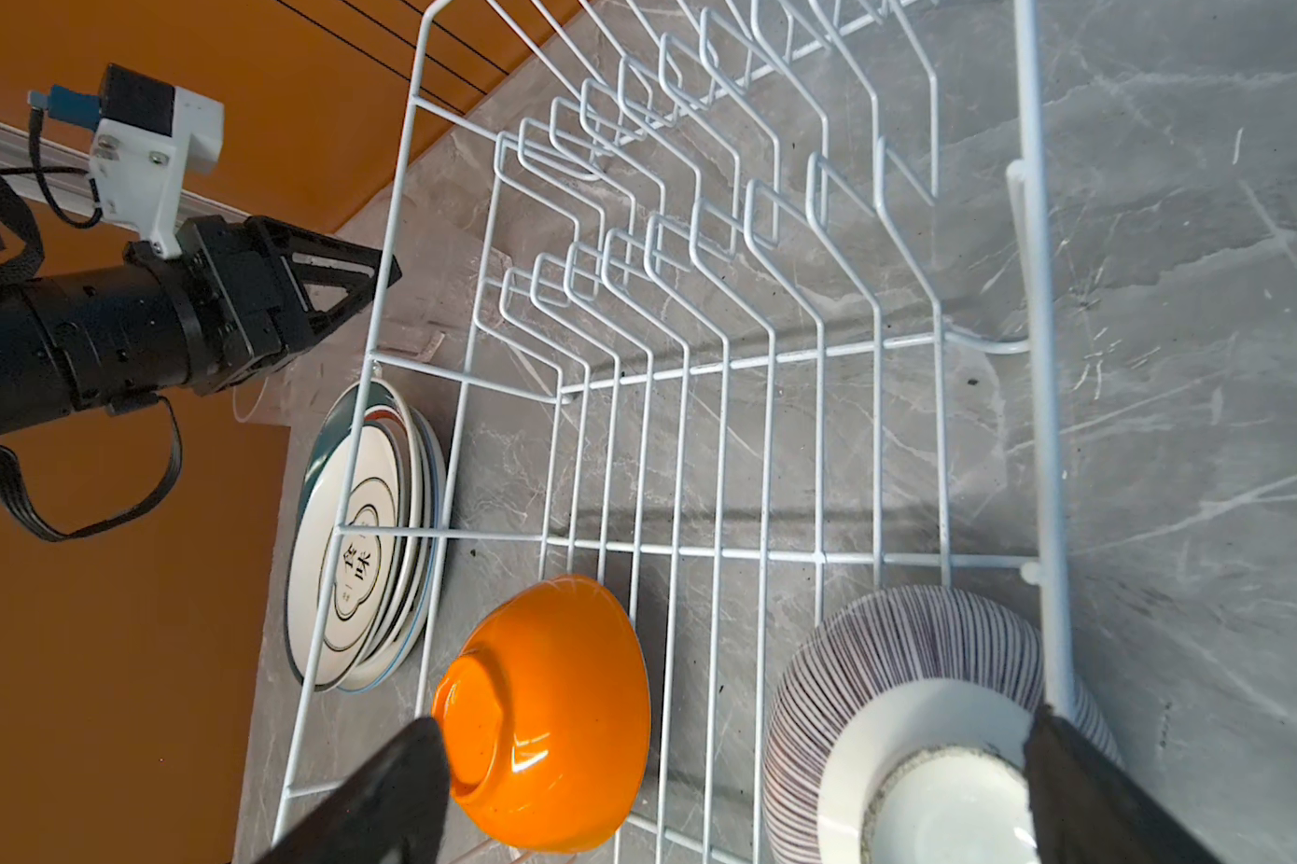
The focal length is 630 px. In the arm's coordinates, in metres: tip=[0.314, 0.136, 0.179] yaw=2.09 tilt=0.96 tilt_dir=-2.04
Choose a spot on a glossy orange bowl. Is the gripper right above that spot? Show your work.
Glossy orange bowl: at (541, 704)
Going straight down, the gripper lands at: (956, 674)
Error right in the picture ≈ -0.173 m
Error up in the picture ≈ -0.022 m
Picture right, in the arm's axes = (cos(yaw), sin(yaw)) = (cos(2.09), sin(2.09)) = (-0.496, 0.868)
Picture up, in the arm's axes = (-sin(yaw), cos(yaw)) = (-0.868, -0.496)
Move = error right · picture right + error up · picture up = -0.173 · (-0.496, 0.868) + (-0.022) · (-0.868, -0.496) = (0.105, -0.139) m
Goal = tip + move = (0.314, 0.136) + (0.105, -0.139) = (0.419, -0.003) m
Length of the move = √(0.105² + (-0.139)²) = 0.174 m
Lined up (within 0.02 m)? 0.174 ≥ 0.02, so no
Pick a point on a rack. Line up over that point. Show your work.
Rack: at (721, 312)
Going straight down, the gripper lands at: (956, 674)
Error right in the picture ≈ -0.132 m
Error up in the picture ≈ 0.155 m
Picture right, in the arm's axes = (cos(yaw), sin(yaw)) = (cos(2.09), sin(2.09)) = (-0.496, 0.868)
Picture up, in the arm's axes = (-sin(yaw), cos(yaw)) = (-0.868, -0.496)
Move = error right · picture right + error up · picture up = -0.132 · (-0.496, 0.868) + 0.155 · (-0.868, -0.496) = (-0.069, -0.191) m
Goal = tip + move = (0.314, 0.136) + (-0.069, -0.191) = (0.245, -0.055) m
Length of the move = √((-0.069)² + (-0.191)²) = 0.203 m
Lined up already (within 0.02 m)? 0.203 ≥ 0.02, so no
